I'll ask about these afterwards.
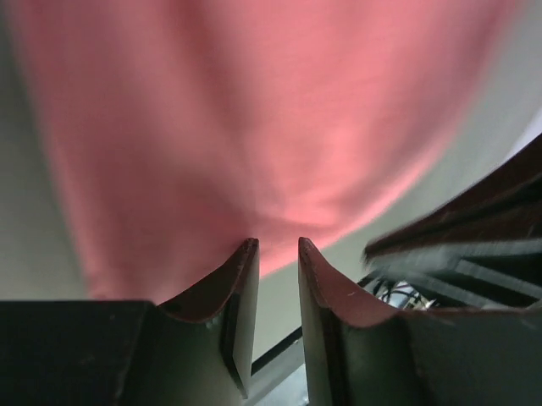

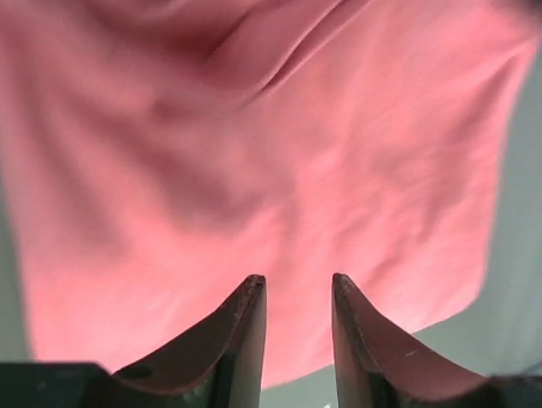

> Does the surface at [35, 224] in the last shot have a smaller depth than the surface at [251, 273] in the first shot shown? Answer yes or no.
no
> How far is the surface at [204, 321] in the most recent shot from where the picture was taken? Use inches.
4.0 inches
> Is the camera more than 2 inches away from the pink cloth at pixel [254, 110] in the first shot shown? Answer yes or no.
yes
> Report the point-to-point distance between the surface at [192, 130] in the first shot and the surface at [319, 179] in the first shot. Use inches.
3.1 inches
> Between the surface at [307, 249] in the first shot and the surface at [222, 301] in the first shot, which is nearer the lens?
the surface at [222, 301] in the first shot
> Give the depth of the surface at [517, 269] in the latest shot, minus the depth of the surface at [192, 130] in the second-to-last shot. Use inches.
9.9 inches
